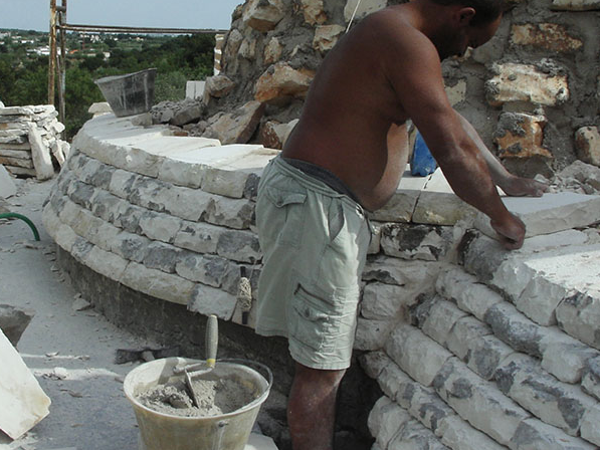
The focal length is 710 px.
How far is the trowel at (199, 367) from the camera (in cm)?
303.5
